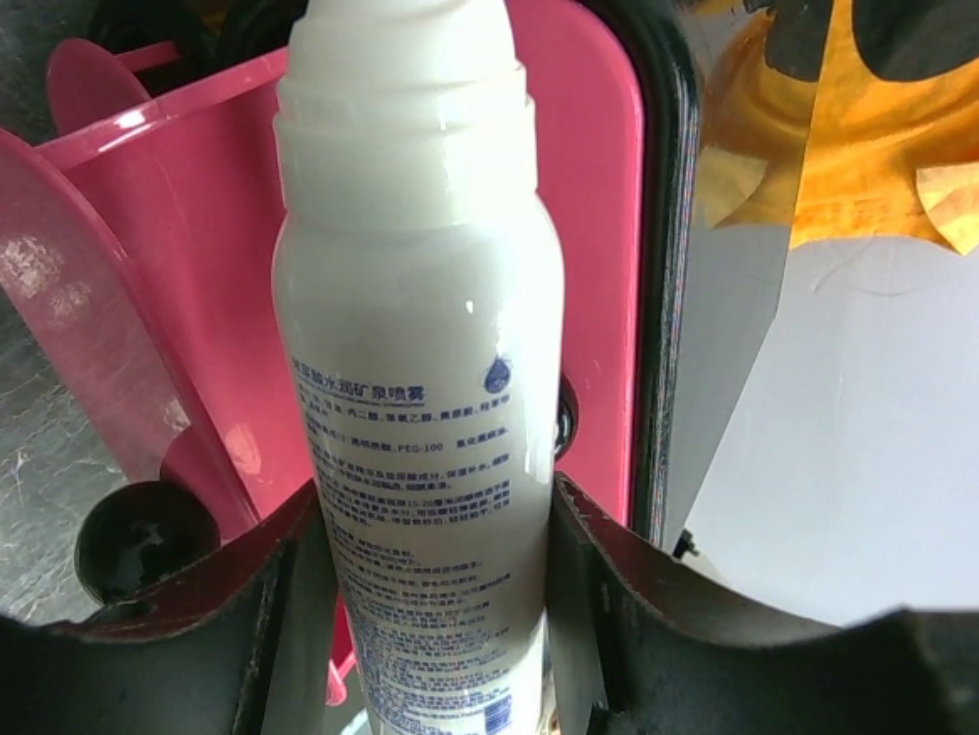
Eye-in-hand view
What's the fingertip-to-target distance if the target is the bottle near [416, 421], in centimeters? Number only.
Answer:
5.8
